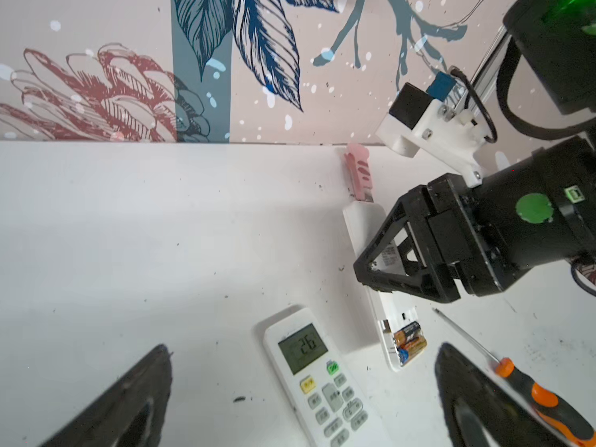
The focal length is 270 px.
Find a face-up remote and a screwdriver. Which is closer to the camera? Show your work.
Face-up remote: pixel (336, 414), depth ≈ 20.5 cm
Screwdriver: pixel (551, 408), depth ≈ 24.9 cm
Depths: 20.5 < 24.9
Answer: face-up remote
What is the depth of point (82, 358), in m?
0.201
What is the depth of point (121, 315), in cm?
22.8
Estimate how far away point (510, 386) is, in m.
0.274
